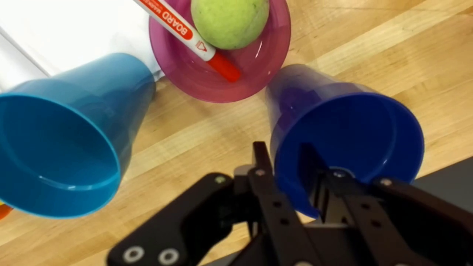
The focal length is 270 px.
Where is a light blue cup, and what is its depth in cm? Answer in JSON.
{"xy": [107, 88], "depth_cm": 19.1}
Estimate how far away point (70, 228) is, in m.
0.373
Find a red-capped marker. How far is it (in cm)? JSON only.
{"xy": [177, 26], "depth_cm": 21.8}
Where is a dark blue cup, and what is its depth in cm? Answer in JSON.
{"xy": [351, 137], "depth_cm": 20.1}
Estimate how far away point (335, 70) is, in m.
0.285
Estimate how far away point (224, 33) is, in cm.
21.1
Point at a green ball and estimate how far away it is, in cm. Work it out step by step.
Pixel: (230, 22)
Opposite edges: (194, 25), (265, 25)
Size in pixels = 265 - 194 = 71 px
Physical size ≈ 5.6 cm
Depth = focal length · physical size / size in pixels = 270 · 5.6 / 71 = 21.3 cm
